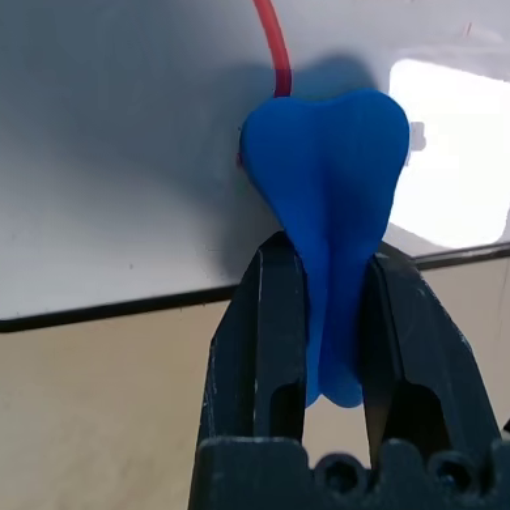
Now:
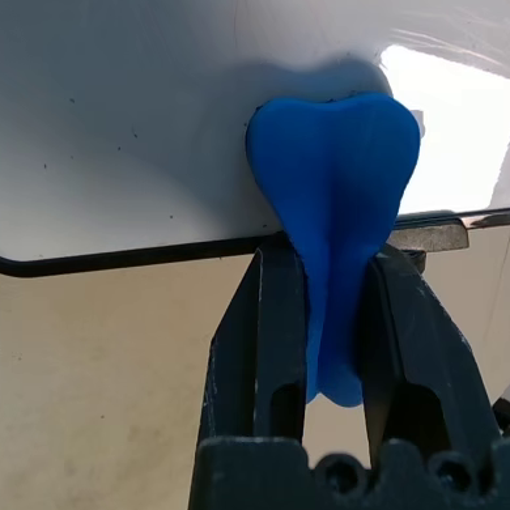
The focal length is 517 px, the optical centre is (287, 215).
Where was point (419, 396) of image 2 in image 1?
on the gripper
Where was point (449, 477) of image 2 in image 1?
on the gripper
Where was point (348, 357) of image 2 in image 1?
on the gripper
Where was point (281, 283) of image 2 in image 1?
on the gripper
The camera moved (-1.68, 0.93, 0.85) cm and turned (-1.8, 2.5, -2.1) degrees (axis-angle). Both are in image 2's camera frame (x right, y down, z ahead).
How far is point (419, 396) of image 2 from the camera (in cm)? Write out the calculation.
In image 1: it moves with the camera, so can't triangulate
Depth ≈ 8.1 cm
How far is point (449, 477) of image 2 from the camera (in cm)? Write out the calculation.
In image 1: it moves with the camera, so can't triangulate
Depth ≈ 6.4 cm
